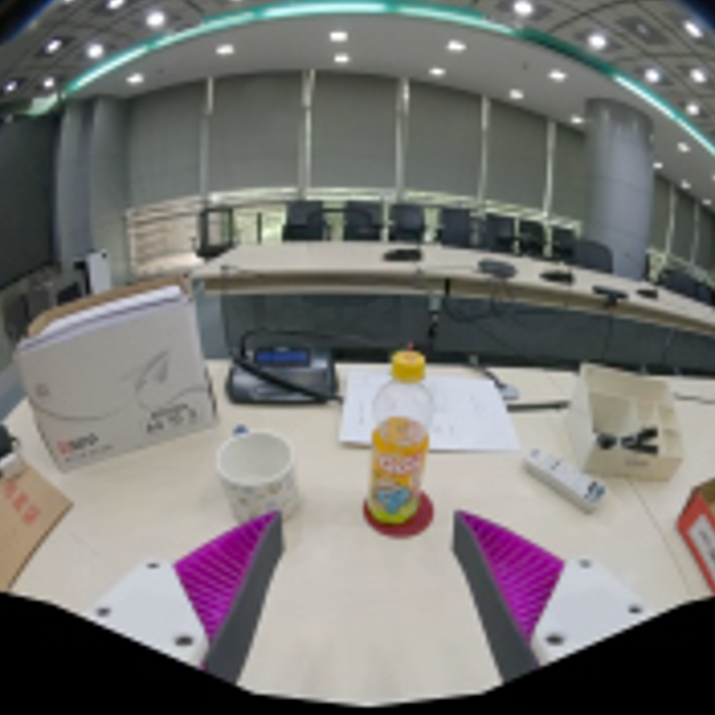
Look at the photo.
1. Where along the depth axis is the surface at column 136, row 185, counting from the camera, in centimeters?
about 402.9cm
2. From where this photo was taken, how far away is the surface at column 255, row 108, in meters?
about 3.916m
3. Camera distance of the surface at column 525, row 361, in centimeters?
about 217.5cm
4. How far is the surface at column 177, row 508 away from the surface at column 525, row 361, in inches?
about 87.9in
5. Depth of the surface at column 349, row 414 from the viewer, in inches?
about 23.1in
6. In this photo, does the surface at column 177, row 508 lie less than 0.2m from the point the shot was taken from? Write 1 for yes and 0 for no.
0
